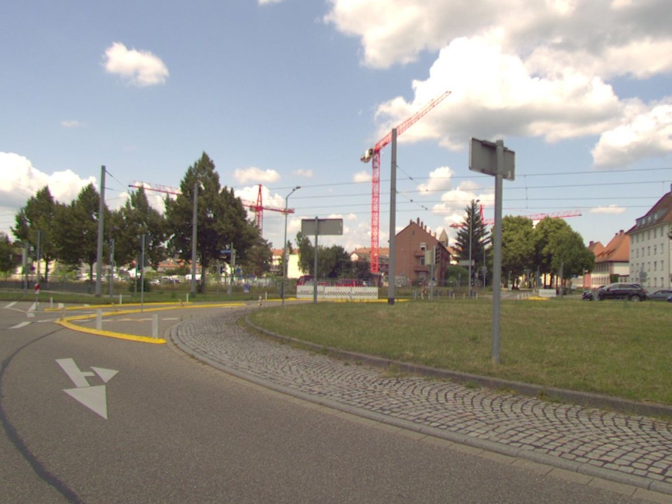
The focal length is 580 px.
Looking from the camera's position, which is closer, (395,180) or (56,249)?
(395,180)

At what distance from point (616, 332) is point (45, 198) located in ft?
268

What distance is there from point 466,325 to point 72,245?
68293 mm

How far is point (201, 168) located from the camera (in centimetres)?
6369

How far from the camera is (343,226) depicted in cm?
2686

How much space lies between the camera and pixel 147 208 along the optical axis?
226 ft

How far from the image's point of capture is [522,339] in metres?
10.9

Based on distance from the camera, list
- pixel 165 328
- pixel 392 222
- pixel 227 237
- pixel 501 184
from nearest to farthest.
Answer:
pixel 501 184, pixel 165 328, pixel 392 222, pixel 227 237

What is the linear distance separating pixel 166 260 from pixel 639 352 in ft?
200

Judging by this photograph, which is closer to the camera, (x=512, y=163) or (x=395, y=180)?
(x=512, y=163)

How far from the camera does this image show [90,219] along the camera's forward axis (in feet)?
252

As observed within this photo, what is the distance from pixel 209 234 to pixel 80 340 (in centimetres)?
4790

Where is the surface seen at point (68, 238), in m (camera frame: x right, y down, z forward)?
(-33.01, -1.56, 72.10)

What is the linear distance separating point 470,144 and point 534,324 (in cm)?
739

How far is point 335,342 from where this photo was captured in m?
10.7

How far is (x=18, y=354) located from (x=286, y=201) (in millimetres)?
45334

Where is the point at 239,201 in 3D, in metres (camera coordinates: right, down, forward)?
(-10.70, -5.44, 64.03)

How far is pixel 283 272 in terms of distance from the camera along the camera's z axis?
5566cm

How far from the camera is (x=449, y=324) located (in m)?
14.3

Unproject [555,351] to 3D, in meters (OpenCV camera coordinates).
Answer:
(3.60, 1.60, 9.39)

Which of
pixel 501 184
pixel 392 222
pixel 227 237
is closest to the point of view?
pixel 501 184

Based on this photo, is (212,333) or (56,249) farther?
(56,249)

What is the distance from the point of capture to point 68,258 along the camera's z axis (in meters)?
73.5
